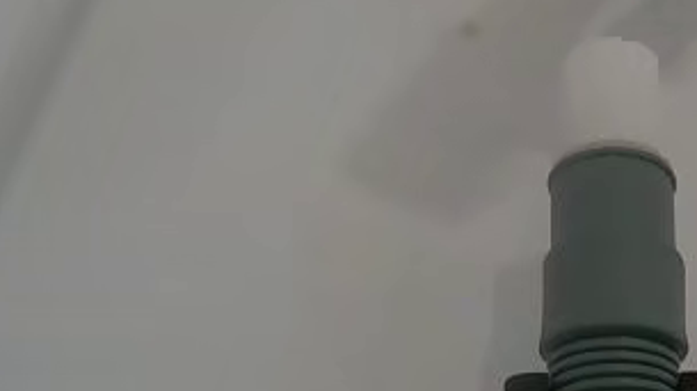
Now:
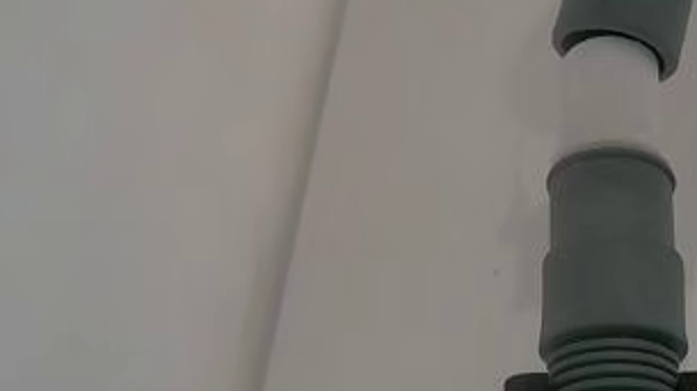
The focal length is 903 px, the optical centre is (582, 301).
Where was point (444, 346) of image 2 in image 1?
[190, 116]
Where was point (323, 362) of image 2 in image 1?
[11, 86]
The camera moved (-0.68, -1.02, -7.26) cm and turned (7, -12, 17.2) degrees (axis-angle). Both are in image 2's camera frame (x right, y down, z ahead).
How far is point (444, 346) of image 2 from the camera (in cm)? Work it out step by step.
Match in image 1: (190, 116)
Lens distortion: small
Corrected for the turn = (190, 116) rotated by (-7, 12, -17.2) degrees = (381, 323)
Parallax in x = 381 − 444 = -63 px
Pixels from centre = 381 − 582 = -201 px
Depth = (focal length × move right − pixels from centre × move ahead) / parallax = (903 × (-0.68) − (-201) × (-7.26)) / (-63) = (-614.04 − 1459.26) / (-63) = -2073.3 / (-63) = 32.9 cm
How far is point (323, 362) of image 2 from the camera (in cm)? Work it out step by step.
Match in image 1: (11, 86)
Lens distortion: too large to triangulate
Depth by eye ≈ 33.7 cm
